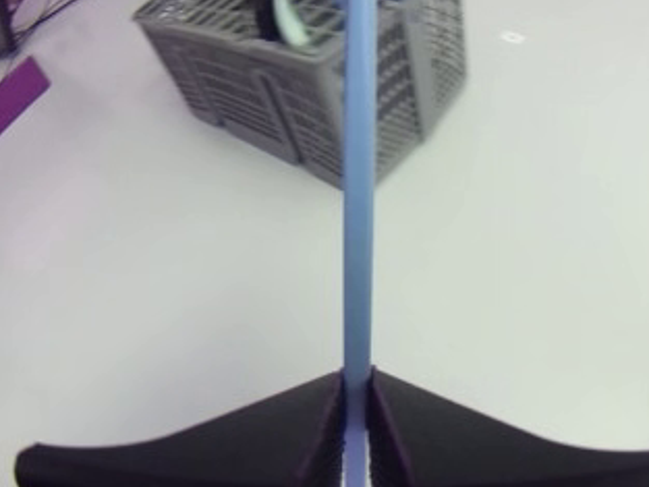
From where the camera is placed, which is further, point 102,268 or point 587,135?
point 102,268

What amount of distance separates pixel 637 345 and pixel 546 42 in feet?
0.927

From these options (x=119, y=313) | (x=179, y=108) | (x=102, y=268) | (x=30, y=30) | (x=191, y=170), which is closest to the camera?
(x=119, y=313)

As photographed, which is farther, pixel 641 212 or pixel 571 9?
pixel 571 9

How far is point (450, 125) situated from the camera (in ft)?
1.092

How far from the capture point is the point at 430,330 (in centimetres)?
25.4

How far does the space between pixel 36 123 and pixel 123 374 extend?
1.453ft

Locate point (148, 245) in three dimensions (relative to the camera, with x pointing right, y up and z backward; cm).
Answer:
(-13.7, -0.1, -35.0)

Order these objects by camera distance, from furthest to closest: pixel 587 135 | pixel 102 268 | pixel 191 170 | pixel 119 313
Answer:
pixel 191 170 → pixel 102 268 → pixel 119 313 → pixel 587 135

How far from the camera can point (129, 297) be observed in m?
0.327

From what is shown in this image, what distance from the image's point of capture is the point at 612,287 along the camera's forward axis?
23.4cm

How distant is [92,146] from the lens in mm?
458

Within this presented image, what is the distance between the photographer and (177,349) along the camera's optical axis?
0.959 ft

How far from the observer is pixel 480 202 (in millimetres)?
290

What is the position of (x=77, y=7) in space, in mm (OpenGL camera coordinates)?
(-529, 498, -808)

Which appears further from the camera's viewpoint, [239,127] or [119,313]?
[239,127]

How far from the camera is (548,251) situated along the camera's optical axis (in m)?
0.259

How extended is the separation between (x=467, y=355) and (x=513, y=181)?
0.124 metres

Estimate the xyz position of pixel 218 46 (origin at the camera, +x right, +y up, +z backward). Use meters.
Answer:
(-0.067, 0.121, -0.269)

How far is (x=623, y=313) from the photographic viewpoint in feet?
0.736

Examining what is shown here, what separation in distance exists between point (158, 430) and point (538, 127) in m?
0.330

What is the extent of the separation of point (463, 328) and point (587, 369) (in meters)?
0.074

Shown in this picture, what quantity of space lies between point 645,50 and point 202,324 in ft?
1.428
